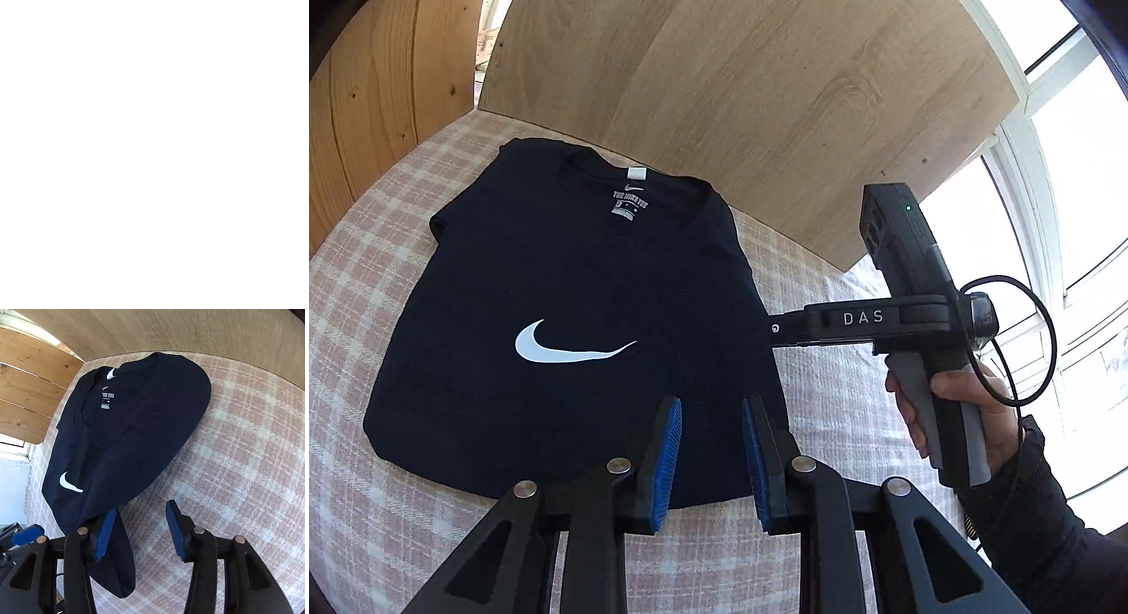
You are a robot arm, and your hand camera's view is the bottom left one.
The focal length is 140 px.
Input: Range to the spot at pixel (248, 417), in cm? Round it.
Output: About 12 centimetres from the camera.
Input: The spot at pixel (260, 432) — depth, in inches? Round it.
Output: It's about 4 inches away.
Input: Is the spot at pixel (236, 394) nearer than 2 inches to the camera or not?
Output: No.
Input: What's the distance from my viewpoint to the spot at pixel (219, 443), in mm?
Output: Around 129 millimetres.
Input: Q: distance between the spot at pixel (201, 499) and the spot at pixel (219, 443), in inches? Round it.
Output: Approximately 2 inches.
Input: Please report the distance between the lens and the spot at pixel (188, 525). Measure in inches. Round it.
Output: Estimated at 3 inches.
